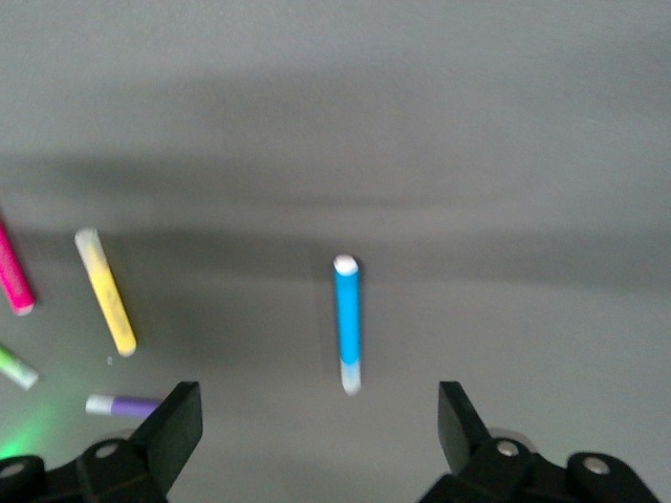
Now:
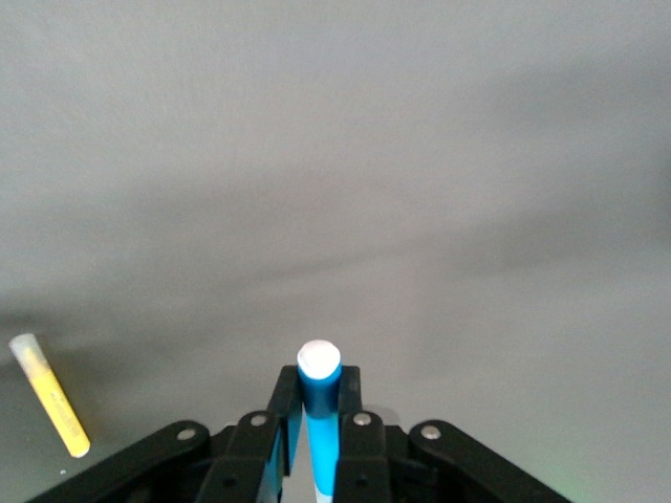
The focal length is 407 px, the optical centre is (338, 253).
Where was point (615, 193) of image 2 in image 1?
out of view
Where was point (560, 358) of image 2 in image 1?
[645, 389]
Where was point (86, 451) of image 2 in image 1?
[132, 351]
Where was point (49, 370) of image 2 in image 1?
[107, 268]
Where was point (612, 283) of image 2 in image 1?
out of view
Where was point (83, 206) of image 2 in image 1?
[162, 109]
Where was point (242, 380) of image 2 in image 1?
[292, 324]
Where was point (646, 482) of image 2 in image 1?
out of view
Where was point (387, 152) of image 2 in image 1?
[527, 115]
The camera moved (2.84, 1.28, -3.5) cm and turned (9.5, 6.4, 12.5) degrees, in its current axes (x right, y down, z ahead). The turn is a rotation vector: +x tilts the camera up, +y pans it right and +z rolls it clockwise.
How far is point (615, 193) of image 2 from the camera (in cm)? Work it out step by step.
Match in image 1: out of view, so can't triangulate
Depth ≈ 27.8 cm
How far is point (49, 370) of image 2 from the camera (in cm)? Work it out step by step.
Match in image 1: (107, 268)
Lens distortion: small
With the camera's turn undone = (107, 268) rotated by (-9.5, -6.4, -12.5) degrees = (52, 401)
Disparity in y = 401 − 370 = 31 px
Pixels from centre = 401 − 253 = 148 px
Depth = (focal length × move down − pixels from centre × move ahead) ÷ disparity = (407 × 1.28 − 148 × (-3.5)) ÷ 31 = (520.96 − (-518)) ÷ 31 = 1038.96 ÷ 31 = 33.5 cm
